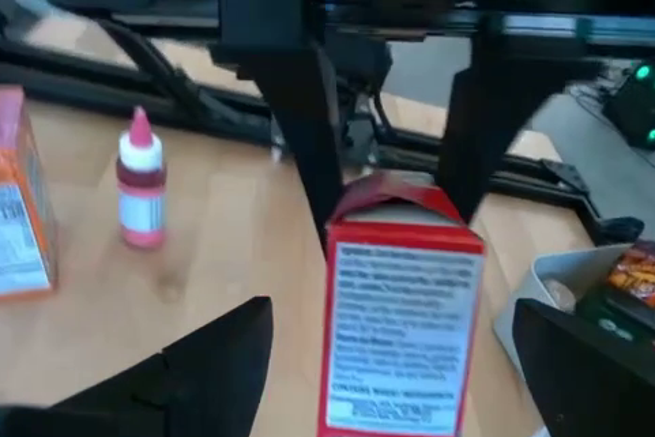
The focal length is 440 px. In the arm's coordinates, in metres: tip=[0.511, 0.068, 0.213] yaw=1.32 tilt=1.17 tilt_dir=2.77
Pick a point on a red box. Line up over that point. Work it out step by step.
Red box: pixel (405, 249)
Going straight down, the gripper lands at: (384, 341)
Offset right in the image ≈ -0.001 m
Offset up in the image ≈ 0.014 m
Image right, in the arm's axes = (cos(yaw), sin(yaw)) = (cos(1.32), sin(1.32)) = (0.248, 0.969)
Image up, in the arm's axes = (-sin(yaw), cos(yaw)) = (-0.969, 0.248)
Move = offset right · image right + offset up · image up = -0.001 · (0.248, 0.969) + 0.014 · (-0.969, 0.248) = (-0.014, 0.003) m
Target = tip + move = (0.511, 0.068) + (-0.014, 0.003) = (0.497, 0.071) m
Length of the move = √((-0.014)² + 0.003²) = 0.014 m
Lined up already (within 0.02 m)? 0.014 < 0.02, so yes
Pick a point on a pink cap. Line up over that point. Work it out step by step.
Pink cap: pixel (142, 130)
Going straight down, the gripper lands at: (384, 341)
Offset right in the image ≈ -0.134 m
Offset up in the image ≈ 0.203 m
Image right, in the arm's axes = (cos(yaw), sin(yaw)) = (cos(1.32), sin(1.32)) = (0.248, 0.969)
Image up, in the arm's axes = (-sin(yaw), cos(yaw)) = (-0.969, 0.248)
Move = offset right · image right + offset up · image up = -0.134 · (0.248, 0.969) + 0.203 · (-0.969, 0.248) = (-0.230, -0.080) m
Target = tip + move = (0.511, 0.068) + (-0.230, -0.080) = (0.281, -0.012) m
Length of the move = √((-0.230)² + (-0.080)²) = 0.244 m
Lined up already (within 0.02 m)? 0.244 ≥ 0.02, so no
